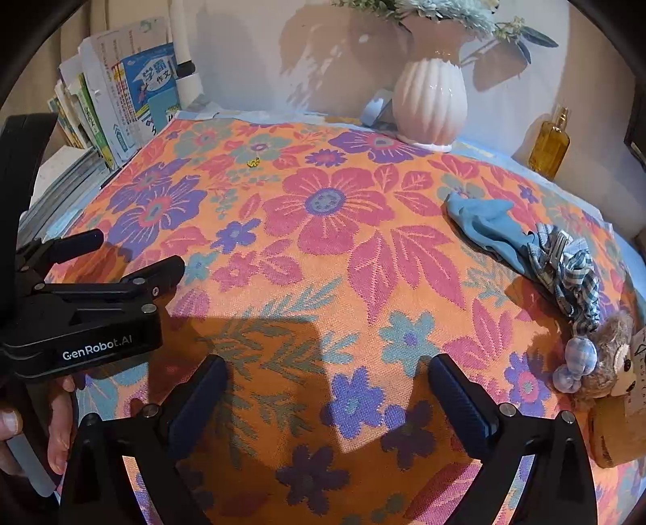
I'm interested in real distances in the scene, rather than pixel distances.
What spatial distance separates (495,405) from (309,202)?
175 millimetres

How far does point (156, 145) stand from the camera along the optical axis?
0.28 meters

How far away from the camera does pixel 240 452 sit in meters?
0.09

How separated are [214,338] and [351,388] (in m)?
0.07

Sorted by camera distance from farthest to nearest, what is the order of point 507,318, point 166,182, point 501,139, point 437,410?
point 501,139, point 166,182, point 507,318, point 437,410

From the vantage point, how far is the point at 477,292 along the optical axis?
0.14m

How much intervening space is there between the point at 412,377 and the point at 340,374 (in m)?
0.04

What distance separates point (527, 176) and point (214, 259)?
0.38 metres

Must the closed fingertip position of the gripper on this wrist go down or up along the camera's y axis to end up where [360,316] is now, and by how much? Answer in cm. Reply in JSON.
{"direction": "up", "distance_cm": 2.1}

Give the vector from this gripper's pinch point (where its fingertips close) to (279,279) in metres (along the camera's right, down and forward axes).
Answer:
(-0.028, -0.040, 0.014)

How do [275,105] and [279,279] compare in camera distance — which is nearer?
[279,279]

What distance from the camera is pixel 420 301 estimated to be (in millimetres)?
133

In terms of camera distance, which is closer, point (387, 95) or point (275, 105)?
point (387, 95)

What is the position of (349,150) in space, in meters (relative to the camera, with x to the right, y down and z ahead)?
(0.025, -0.146, 0.239)

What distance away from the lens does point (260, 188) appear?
199 mm

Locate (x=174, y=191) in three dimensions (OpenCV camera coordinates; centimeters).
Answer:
(-15.5, -9.7, 20.8)

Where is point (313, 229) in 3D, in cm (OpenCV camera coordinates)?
(-0.8, -3.9, 16.7)

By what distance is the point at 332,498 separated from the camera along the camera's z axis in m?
0.08

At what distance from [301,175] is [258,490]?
0.753 feet

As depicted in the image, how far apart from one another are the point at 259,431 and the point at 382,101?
0.35m

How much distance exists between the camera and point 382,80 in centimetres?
28.0

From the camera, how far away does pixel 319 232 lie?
16.5cm

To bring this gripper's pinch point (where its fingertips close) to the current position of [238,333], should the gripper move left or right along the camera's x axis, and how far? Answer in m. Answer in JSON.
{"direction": "left", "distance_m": 0.047}

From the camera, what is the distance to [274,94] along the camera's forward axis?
34.4 cm

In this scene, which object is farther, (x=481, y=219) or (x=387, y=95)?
(x=387, y=95)

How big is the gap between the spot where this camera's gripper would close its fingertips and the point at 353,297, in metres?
0.03

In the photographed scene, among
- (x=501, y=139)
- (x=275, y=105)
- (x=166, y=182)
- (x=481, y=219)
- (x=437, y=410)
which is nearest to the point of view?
(x=437, y=410)
